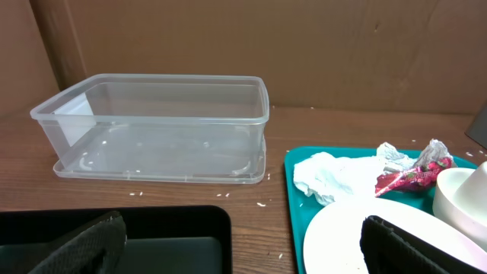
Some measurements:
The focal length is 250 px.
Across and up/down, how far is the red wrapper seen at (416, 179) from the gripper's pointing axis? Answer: The gripper should go 23 centimeters right and 12 centimeters down.
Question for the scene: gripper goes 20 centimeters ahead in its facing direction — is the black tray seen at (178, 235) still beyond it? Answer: No
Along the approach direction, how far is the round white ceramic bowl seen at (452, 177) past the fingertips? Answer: 18 centimeters along the approach axis.
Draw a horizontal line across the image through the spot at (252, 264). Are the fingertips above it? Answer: Yes.
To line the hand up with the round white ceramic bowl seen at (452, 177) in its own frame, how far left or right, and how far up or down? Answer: Shift 26 centimeters right and 11 centimeters down.
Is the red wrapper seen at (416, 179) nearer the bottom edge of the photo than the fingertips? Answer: No.
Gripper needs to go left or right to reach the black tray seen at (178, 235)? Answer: Hmm, left.
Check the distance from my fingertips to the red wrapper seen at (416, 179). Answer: My estimate: 32 centimeters.
